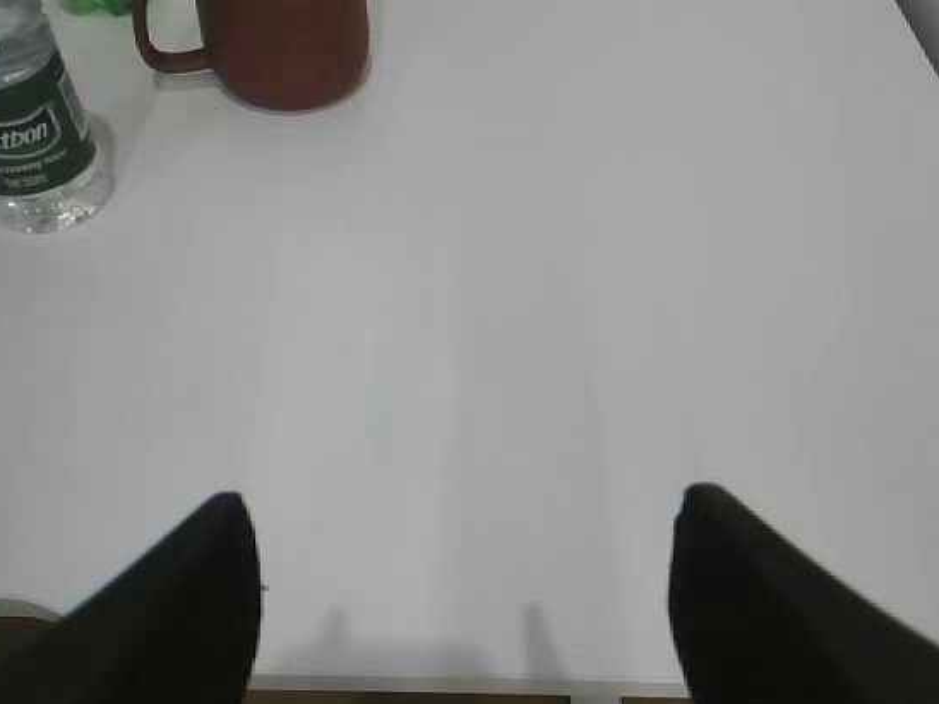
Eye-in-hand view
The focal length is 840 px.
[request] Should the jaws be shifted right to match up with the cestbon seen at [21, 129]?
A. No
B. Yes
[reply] A. No
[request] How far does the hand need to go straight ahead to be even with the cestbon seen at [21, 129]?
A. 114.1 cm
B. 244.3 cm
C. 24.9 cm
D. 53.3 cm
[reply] C. 24.9 cm
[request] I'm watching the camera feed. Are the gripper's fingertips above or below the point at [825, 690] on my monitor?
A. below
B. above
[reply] B. above
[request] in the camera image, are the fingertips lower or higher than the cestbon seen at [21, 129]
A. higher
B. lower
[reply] B. lower
